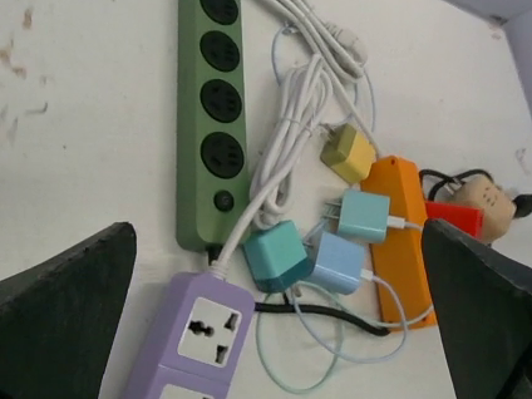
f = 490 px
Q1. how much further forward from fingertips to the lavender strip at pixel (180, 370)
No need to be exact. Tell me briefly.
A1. 1cm or so.

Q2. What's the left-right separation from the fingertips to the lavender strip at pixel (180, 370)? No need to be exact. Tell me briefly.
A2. From here, 6cm left.

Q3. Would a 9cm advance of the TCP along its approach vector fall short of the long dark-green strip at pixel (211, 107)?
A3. yes

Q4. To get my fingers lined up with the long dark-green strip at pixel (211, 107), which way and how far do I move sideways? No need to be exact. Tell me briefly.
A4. Close to 6cm left.

